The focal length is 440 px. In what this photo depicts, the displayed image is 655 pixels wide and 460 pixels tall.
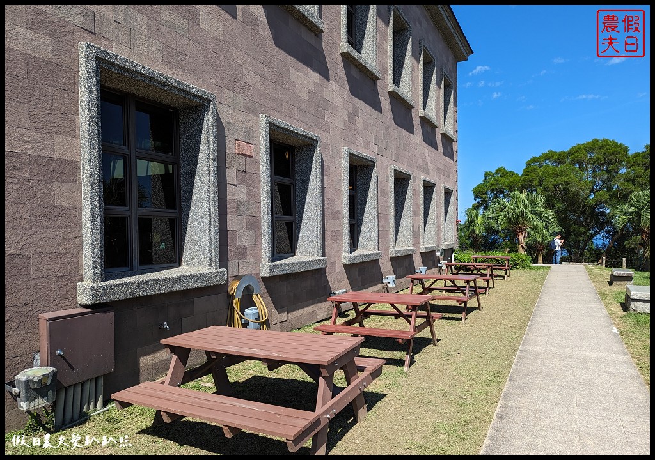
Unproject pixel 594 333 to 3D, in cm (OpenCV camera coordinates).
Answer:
(399, 154, 652)

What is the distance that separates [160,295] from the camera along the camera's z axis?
14.5ft

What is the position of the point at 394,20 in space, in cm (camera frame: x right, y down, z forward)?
(168, -527, 1092)

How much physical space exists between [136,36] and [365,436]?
4.19 meters

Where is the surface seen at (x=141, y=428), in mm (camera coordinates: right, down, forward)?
(-1469, 1564, 3432)

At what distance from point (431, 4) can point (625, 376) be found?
37.8 ft

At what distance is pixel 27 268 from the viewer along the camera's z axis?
336 centimetres

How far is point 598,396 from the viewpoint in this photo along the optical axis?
13.1 ft

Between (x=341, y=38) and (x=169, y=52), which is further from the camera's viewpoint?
(x=341, y=38)

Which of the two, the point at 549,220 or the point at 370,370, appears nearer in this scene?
the point at 370,370

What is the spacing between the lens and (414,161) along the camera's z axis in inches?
476

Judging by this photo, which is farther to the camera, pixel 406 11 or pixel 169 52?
pixel 406 11

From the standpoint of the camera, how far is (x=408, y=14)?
1145 centimetres

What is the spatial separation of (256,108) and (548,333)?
5.38 m

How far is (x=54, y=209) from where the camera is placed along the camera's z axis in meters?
3.55

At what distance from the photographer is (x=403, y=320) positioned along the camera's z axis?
25.5ft

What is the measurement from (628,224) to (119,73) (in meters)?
29.9

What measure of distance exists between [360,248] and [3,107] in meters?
7.26

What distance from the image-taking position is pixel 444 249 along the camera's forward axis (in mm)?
15250

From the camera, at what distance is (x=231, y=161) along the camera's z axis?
5.45 metres

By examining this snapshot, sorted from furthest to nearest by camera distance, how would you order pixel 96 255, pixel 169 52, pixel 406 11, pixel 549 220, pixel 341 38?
pixel 549 220 > pixel 406 11 > pixel 341 38 > pixel 169 52 > pixel 96 255

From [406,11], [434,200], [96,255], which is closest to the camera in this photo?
[96,255]

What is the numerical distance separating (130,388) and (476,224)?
21.6 meters
